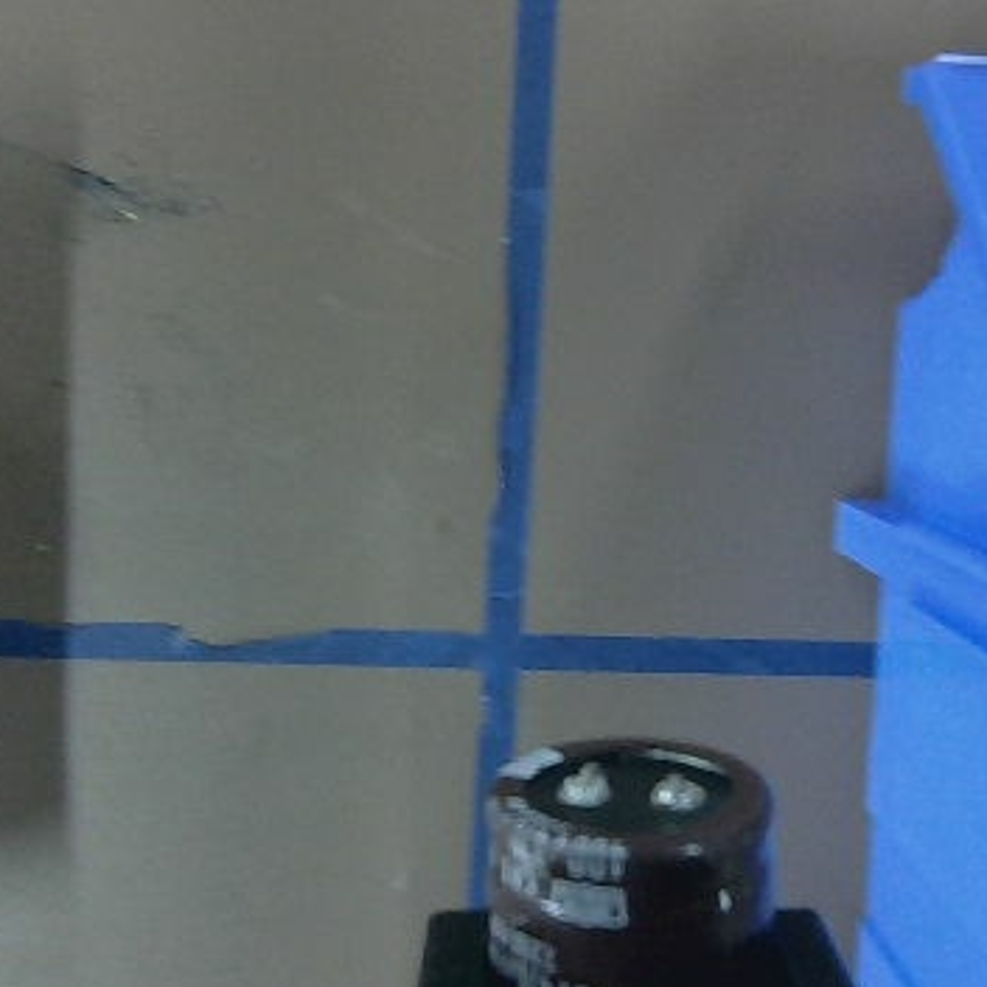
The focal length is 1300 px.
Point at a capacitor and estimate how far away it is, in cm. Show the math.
Location: (635, 881)
Endpoints: (488, 961), (748, 963)
Apparent size = √((748 − 488)² + (963 − 961)²) = 260 px
Actual size ≈ 2.7 cm
Depth = focal length × actual size / apparent size = 1300 × 2.7 / 260 = 13.5 cm
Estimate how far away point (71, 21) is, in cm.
31.0
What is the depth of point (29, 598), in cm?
32.7
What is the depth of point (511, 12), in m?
0.318
